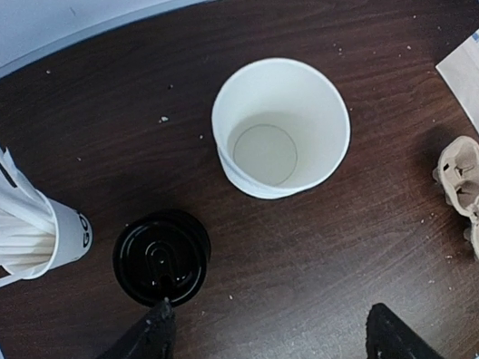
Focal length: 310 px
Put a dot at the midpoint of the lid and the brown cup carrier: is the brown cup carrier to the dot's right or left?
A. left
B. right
B
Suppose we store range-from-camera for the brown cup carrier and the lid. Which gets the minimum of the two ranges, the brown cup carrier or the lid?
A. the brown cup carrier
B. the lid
B
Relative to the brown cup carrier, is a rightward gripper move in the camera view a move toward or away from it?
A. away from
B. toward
B
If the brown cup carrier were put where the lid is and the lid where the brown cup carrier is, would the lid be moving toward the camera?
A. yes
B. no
B
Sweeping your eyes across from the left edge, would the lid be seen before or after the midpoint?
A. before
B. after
A
